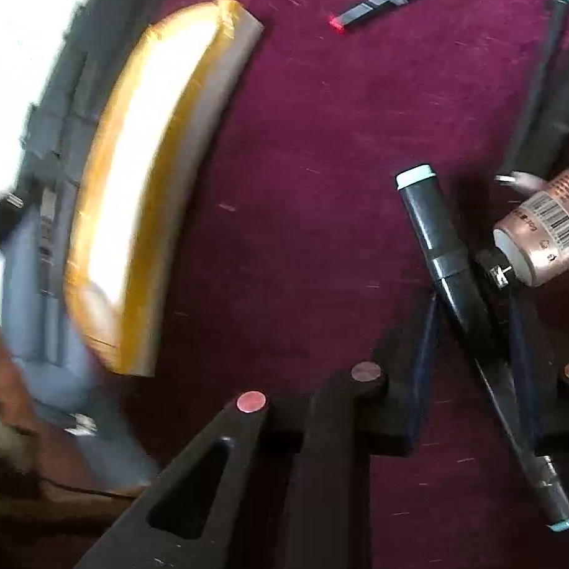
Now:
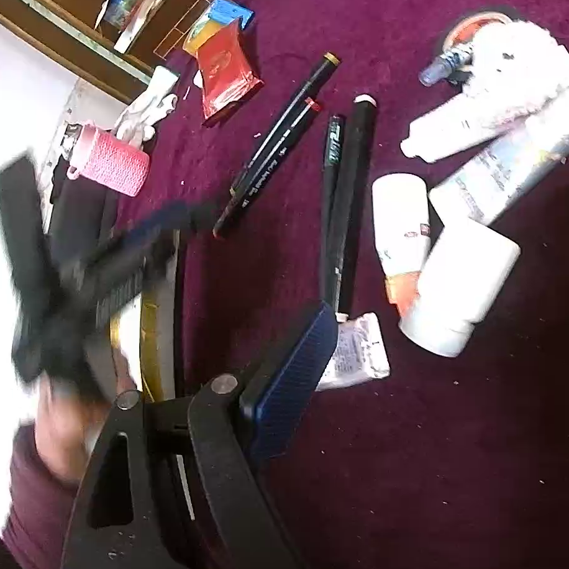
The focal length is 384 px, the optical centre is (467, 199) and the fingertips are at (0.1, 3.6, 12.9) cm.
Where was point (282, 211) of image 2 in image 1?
[458, 28]
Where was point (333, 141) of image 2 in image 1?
out of view
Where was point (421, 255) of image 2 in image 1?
out of view
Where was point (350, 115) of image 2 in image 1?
out of view
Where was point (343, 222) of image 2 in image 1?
out of view
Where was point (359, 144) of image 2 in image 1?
out of view
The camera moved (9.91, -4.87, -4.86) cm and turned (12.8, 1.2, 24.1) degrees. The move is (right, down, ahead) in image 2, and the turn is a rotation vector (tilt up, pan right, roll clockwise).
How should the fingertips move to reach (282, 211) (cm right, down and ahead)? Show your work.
In image 1: (458, 28)
Lens distortion: too large to triangulate
Depth by eye ≈ 26.2 cm
Right of the camera ≈ -13.8 cm
Down from the camera ≈ 0.9 cm
From the fingertips = (right, down, depth) - fingertips = (-13.8, 0.9, 26.2) - (0.1, 3.6, 12.9) = (-13.9, -2.7, 13.3) cm
Between the fingers? no
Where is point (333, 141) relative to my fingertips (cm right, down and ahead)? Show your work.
In image 1: out of view, so can't triangulate
Depth by eye ≈ 24.7 cm
Right of the camera ≈ -9.1 cm
Down from the camera ≈ -3.9 cm
From the fingertips = (right, down, depth) - fingertips = (-9.1, -3.9, 24.7) - (0.1, 3.6, 12.9) = (-9.2, -7.5, 11.8) cm
Between the fingers? no
